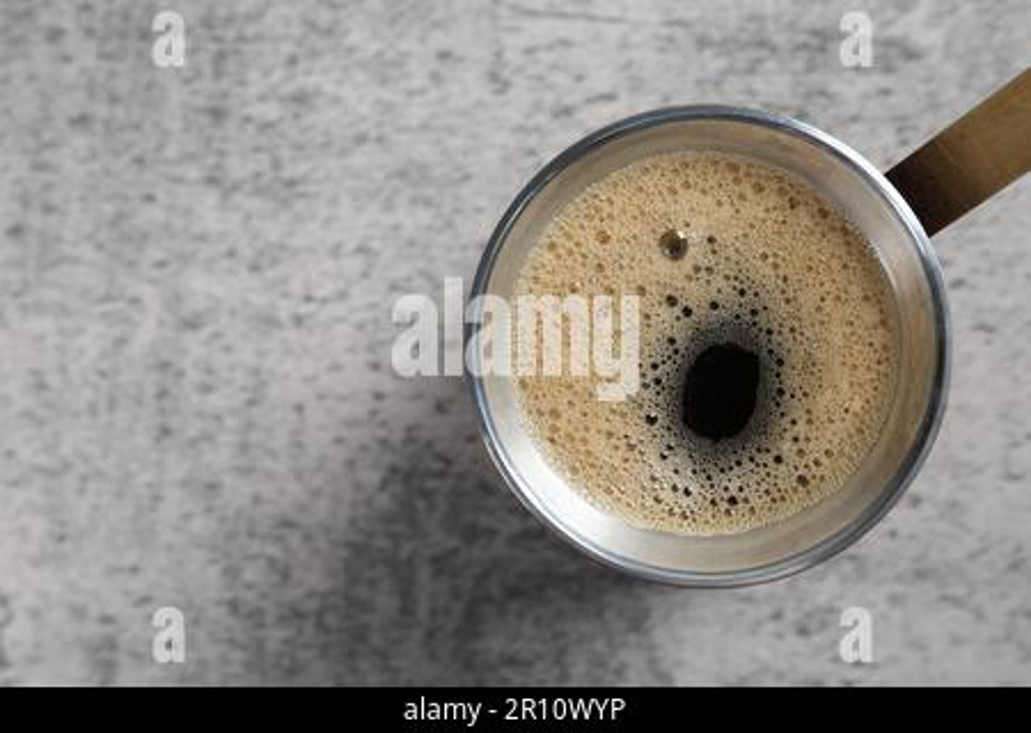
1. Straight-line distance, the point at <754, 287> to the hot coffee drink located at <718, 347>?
1.2cm.
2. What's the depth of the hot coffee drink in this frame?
38.0cm.
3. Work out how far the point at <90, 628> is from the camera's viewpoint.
41.6cm.
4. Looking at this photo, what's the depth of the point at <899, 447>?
37.3cm.
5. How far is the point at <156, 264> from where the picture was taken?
41.7cm.
